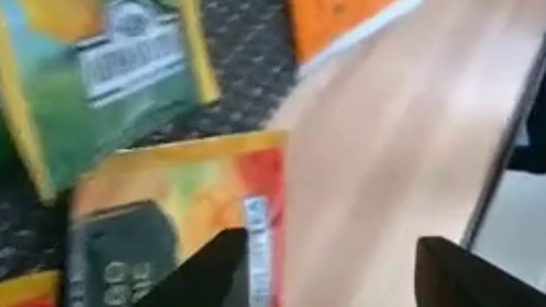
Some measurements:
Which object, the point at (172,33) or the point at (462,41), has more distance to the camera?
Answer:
point at (462,41)
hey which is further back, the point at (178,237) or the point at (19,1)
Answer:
point at (178,237)
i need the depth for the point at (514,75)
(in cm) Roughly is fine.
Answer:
37
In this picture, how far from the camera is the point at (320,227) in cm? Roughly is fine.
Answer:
20
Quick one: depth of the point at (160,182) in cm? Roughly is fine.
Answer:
14
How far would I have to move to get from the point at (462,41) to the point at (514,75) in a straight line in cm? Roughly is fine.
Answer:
9
